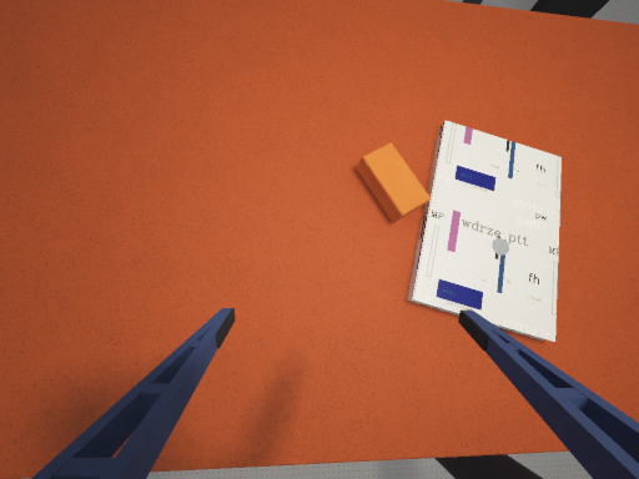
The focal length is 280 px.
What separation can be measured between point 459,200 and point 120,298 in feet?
1.275

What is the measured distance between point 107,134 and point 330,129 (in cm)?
26.3

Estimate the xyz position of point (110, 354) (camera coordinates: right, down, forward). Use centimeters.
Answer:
(-20.1, 11.1, 26.4)

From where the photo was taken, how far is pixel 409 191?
31.1cm

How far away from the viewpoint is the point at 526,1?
1.698 meters

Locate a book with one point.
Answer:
[481,212]

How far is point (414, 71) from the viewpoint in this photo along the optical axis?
39.5 cm

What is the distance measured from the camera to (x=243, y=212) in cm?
31.4

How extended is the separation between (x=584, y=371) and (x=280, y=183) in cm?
40.5

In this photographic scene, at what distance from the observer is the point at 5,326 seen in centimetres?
26.1

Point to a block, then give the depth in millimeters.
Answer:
(392, 182), 311 millimeters

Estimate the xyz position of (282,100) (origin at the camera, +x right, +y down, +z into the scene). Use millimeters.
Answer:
(-48, -181, 359)

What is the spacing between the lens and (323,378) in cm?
27.9

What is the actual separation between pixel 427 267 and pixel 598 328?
22.1 centimetres

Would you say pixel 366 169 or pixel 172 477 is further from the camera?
pixel 172 477

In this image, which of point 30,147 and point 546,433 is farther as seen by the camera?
point 30,147

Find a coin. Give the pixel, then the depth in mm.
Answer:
(501, 246), 319 mm

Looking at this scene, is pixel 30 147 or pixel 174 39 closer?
pixel 30 147

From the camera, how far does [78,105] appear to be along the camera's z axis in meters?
0.327

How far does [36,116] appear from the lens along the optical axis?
318mm
